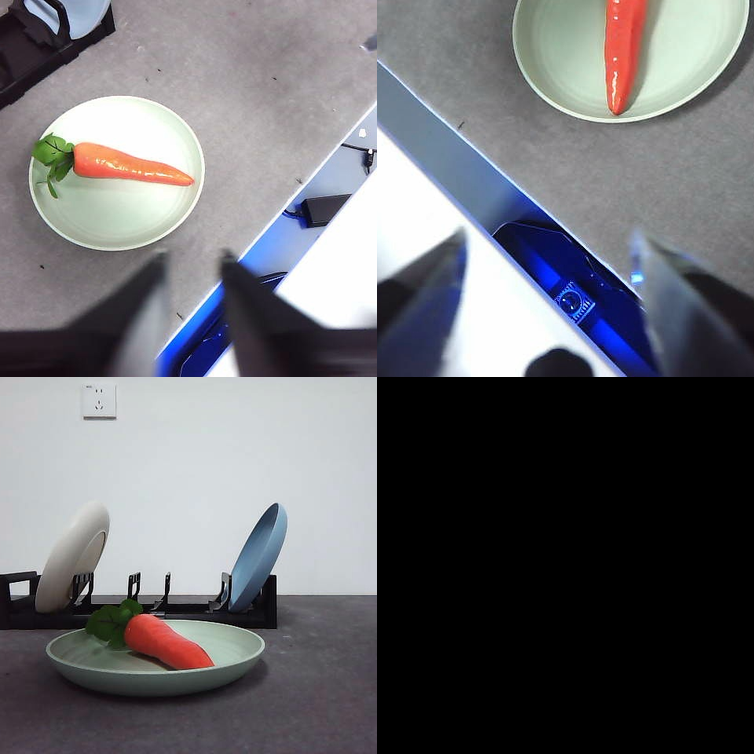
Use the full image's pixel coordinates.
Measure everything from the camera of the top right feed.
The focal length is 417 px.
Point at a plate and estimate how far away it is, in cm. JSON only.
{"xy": [692, 41], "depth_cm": 35.2}
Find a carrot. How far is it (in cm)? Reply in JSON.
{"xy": [626, 21], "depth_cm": 34.6}
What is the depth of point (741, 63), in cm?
34.0
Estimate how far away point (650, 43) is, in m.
0.36
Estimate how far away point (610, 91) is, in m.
0.34
